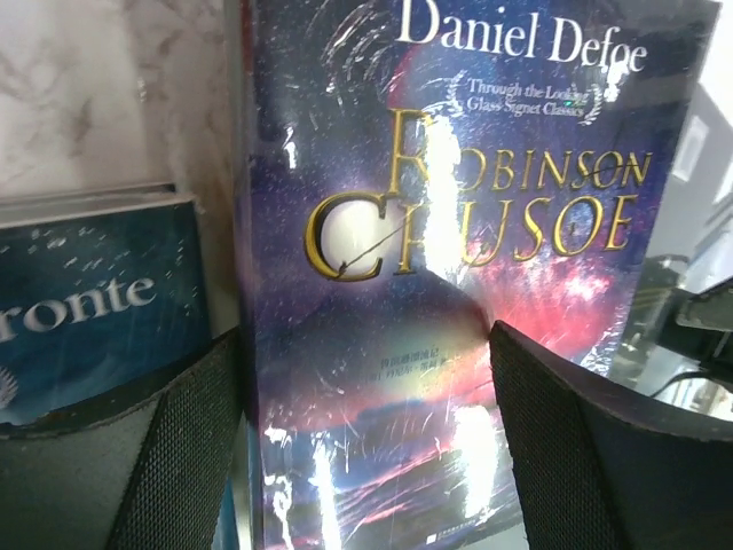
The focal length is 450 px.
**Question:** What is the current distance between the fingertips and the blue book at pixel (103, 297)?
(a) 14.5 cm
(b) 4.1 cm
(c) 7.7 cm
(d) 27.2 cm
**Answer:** (c)

